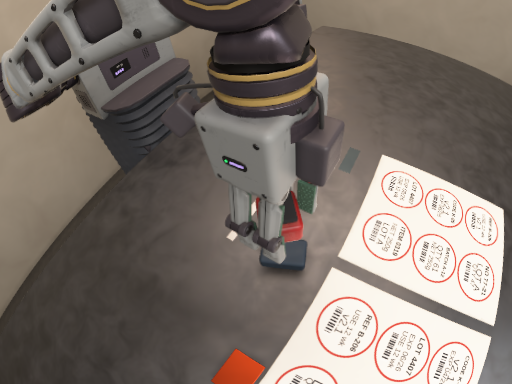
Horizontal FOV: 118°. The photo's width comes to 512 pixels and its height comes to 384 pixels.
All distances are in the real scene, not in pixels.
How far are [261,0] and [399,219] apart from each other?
41.9cm

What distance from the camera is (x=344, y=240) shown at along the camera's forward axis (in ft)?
1.263

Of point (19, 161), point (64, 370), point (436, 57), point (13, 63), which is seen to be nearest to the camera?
point (13, 63)

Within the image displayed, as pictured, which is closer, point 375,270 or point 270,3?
point 270,3

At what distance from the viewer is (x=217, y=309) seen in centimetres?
34.4

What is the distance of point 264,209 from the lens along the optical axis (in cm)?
18.0

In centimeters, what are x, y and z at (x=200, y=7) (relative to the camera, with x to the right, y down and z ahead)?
(-2.2, -7.4, 7.9)

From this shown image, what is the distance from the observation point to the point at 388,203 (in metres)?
0.410

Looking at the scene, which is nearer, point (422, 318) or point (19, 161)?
point (422, 318)

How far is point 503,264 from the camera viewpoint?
0.938 ft

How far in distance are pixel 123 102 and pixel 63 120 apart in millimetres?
1127

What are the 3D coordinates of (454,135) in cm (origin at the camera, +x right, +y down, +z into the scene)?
(52.3, -14.9, 49.8)

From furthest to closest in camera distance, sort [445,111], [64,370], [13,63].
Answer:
[445,111] → [64,370] → [13,63]

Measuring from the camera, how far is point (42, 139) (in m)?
1.161

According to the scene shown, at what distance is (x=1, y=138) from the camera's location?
2.955ft

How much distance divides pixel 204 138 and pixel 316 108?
0.070 m

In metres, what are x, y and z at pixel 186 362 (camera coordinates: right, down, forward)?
(-0.102, 0.249, 0.295)

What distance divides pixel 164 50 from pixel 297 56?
81.6 centimetres

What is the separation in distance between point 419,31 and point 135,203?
231.6 cm

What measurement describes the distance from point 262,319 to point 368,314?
154 millimetres

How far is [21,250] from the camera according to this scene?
1.198 meters

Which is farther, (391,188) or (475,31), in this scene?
(475,31)

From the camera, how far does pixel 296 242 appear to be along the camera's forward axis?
1.209 ft
